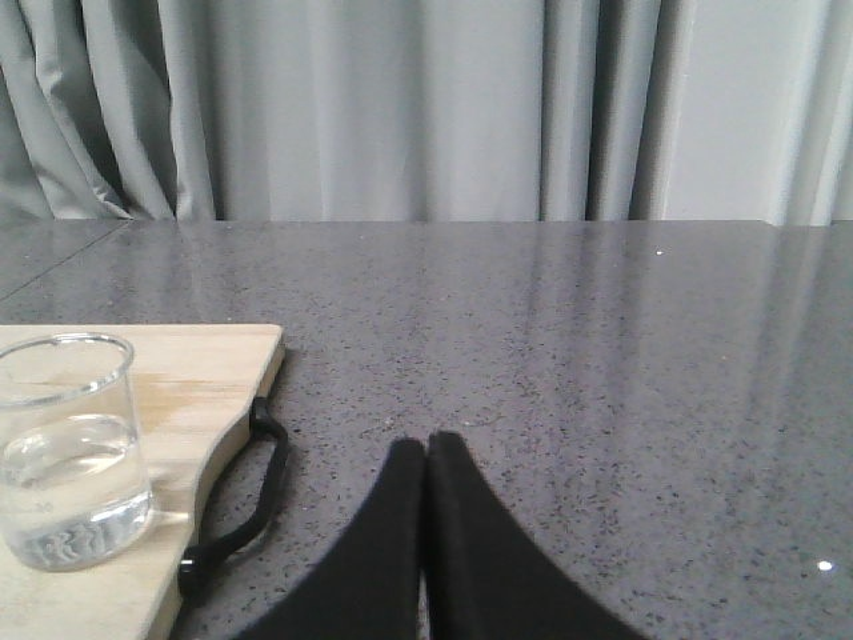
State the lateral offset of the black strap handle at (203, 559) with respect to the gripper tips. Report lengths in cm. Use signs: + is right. -7.4
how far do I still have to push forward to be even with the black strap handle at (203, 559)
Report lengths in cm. 7.5
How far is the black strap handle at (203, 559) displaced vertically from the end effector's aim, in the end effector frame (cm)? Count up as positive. -8.2
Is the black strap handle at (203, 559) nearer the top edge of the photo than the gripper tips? no
